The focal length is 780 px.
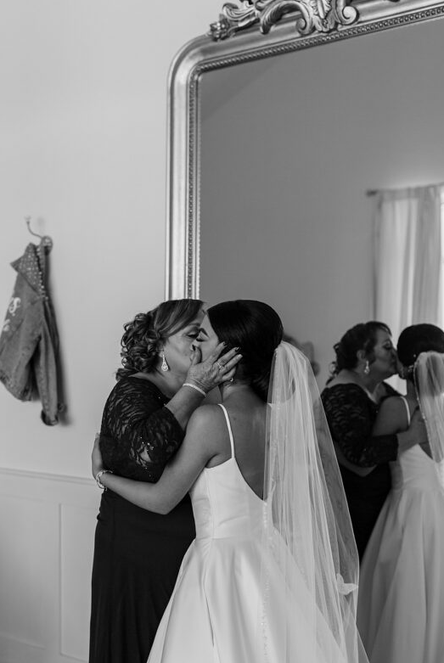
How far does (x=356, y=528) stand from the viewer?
2.25m

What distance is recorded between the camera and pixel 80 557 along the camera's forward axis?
2842mm

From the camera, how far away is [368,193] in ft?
7.27

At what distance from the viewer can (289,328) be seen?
2320 millimetres

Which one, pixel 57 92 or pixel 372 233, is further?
pixel 57 92

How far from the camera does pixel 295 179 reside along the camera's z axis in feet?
7.70

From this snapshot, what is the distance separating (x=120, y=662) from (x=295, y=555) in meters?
0.57

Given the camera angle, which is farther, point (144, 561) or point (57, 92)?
point (57, 92)

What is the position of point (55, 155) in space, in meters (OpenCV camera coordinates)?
(-0.62, -0.66, 2.94)

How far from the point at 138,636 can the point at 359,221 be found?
1.28 meters

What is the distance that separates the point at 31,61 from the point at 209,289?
126 cm

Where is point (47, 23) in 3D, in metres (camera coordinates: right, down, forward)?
(-0.66, -1.16, 2.97)

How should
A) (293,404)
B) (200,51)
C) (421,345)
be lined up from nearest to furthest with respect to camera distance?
1. (293,404)
2. (421,345)
3. (200,51)

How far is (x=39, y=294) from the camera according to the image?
2911mm

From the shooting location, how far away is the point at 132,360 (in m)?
2.10

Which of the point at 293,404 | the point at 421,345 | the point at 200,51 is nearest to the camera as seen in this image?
the point at 293,404

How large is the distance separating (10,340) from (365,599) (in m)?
1.58

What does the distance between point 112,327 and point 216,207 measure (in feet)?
1.99

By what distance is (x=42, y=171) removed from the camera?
2978mm

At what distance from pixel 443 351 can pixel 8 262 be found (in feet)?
5.89

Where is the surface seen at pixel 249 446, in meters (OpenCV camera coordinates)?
(0.06, 0.27, 1.83)

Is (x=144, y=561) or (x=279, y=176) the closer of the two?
(x=144, y=561)

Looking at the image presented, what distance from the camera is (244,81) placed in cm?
245
